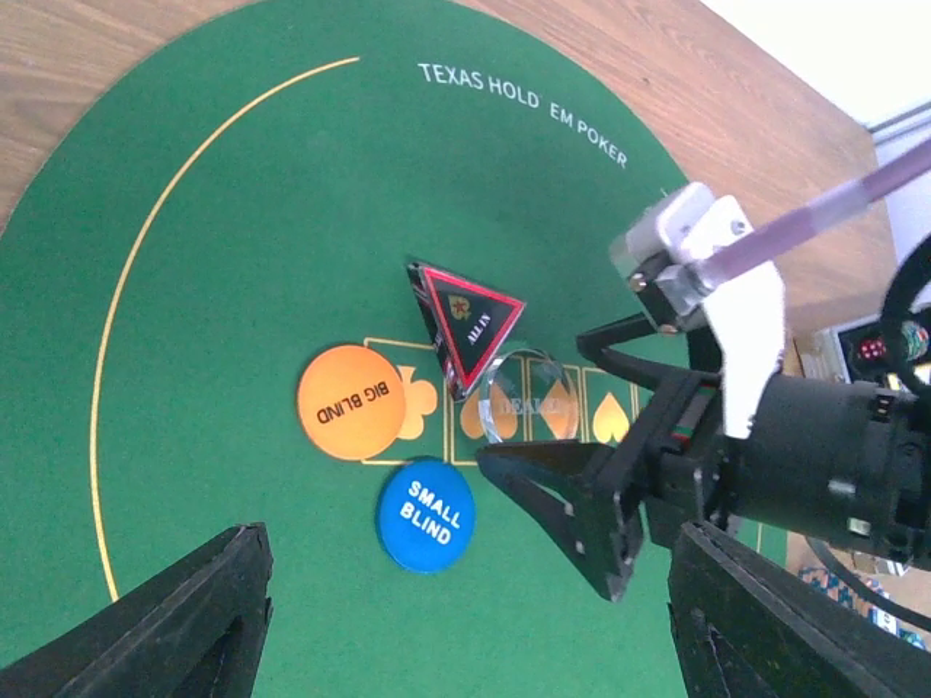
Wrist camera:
From this photo, how wide is the orange disc near (x=351, y=391)? Tell me briefly.
The estimated width of the orange disc near (x=351, y=391) is 4.8 centimetres.
Tell me the distance from the viewpoint to the blue disc near (x=428, y=505). Tell me briefly.
The blue disc near (x=428, y=505) appears at a camera distance of 25.2 centimetres.
